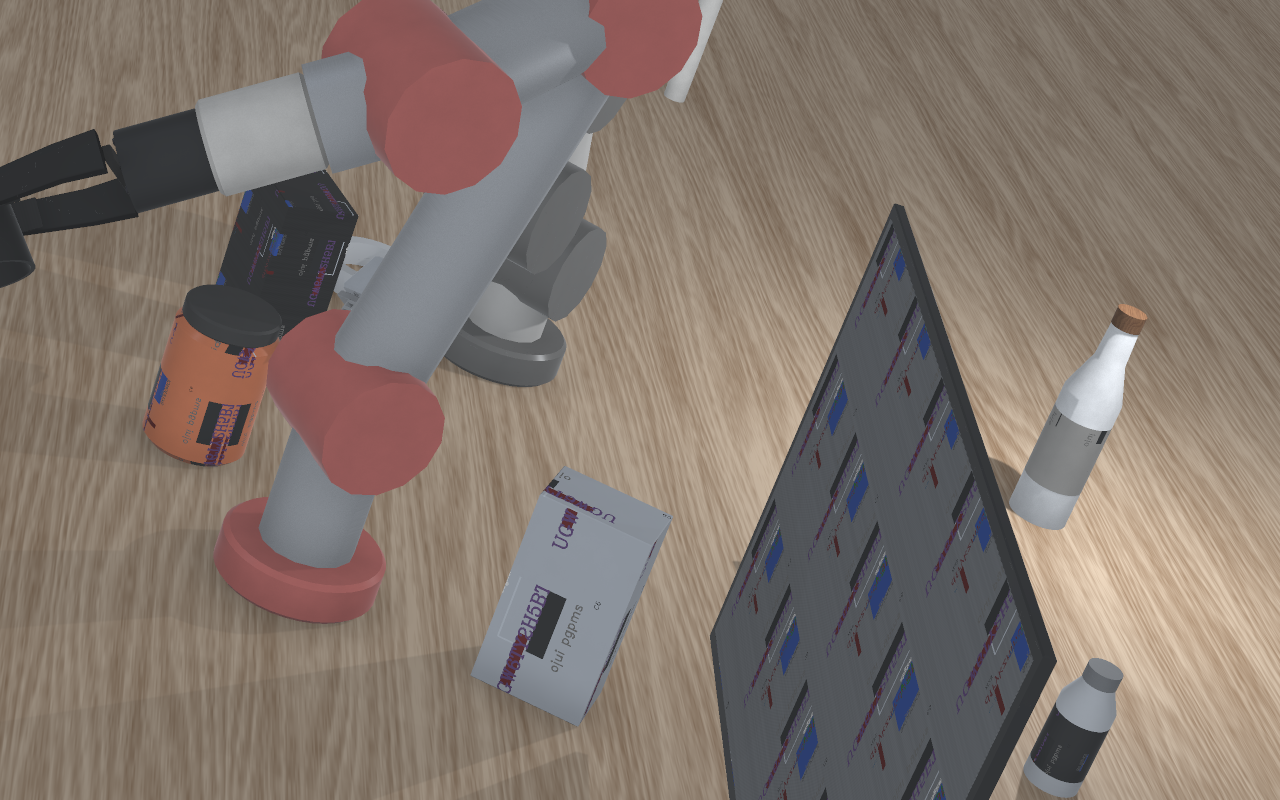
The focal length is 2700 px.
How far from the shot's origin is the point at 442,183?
1.765 m

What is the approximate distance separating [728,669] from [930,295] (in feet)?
1.179

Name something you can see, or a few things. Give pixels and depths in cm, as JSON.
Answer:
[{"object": "jar", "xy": [212, 376], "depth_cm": 213.0}]

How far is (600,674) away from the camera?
2011 mm

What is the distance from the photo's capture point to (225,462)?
217.7cm

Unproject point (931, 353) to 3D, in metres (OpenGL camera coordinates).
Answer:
(0.185, 0.030, -1.714)

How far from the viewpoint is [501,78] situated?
174.3 cm

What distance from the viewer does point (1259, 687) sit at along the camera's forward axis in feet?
8.196

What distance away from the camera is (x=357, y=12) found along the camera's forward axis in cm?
178.1

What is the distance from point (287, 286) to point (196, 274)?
21.0 cm

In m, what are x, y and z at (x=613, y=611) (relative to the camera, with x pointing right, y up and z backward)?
(-0.020, -0.156, -1.984)

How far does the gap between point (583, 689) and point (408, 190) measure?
958 mm

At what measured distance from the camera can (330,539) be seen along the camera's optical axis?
2018 mm

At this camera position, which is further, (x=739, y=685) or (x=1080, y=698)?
(x=1080, y=698)

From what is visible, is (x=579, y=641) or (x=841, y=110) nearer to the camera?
(x=579, y=641)

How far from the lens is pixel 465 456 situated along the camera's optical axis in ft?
7.709

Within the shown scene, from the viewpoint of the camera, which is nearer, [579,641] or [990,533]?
[990,533]

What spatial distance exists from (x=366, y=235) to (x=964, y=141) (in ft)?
4.079
